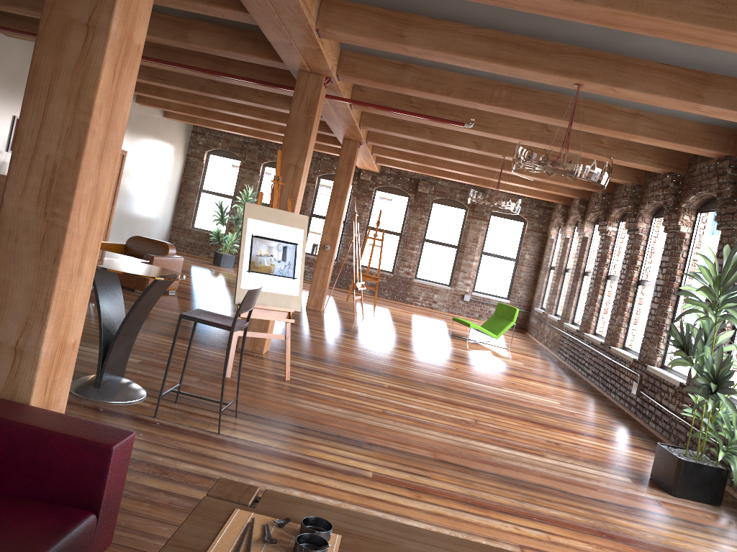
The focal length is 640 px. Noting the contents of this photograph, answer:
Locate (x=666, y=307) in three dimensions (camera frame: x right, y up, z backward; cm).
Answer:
(370, -77, -793)

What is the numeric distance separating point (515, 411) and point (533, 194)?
788 centimetres

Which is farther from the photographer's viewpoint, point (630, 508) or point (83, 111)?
point (630, 508)

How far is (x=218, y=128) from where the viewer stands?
14383 millimetres

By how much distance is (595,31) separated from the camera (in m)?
4.82

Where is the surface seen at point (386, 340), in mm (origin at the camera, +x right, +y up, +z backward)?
(269, -1435, -9743)

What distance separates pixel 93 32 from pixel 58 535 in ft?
5.91

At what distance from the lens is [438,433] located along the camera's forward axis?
5.39 m

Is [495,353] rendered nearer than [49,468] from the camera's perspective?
No

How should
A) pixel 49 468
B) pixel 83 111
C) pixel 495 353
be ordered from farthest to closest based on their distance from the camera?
pixel 495 353 > pixel 83 111 > pixel 49 468

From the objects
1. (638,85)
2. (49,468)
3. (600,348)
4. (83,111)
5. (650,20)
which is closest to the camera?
(49,468)

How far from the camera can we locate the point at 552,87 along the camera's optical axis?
6492mm

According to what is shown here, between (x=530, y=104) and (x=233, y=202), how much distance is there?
36.1 ft

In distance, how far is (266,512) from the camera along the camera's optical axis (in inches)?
81.9

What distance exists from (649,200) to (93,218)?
8.24 m

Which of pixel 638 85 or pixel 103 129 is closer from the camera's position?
pixel 103 129

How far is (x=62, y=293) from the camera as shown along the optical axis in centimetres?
253

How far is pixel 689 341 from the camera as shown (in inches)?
206

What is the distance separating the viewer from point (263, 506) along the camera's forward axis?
212cm

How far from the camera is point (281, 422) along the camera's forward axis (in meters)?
4.77

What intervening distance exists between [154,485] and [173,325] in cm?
425

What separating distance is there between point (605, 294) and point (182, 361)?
750 centimetres

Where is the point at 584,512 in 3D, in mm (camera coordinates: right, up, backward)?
(1460, -1795, -4304)
